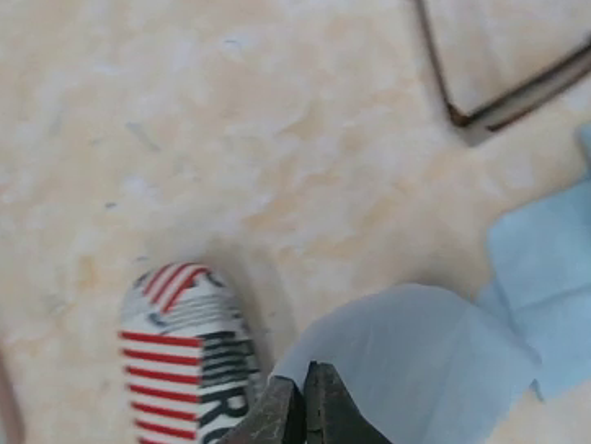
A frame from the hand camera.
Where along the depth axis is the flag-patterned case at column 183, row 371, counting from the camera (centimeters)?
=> 27 centimeters
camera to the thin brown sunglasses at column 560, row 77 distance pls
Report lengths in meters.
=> 0.26 meters
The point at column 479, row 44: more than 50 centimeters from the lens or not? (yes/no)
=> no
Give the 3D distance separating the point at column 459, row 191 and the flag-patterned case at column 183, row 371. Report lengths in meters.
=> 0.14 meters
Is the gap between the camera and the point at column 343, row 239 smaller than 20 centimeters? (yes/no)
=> no
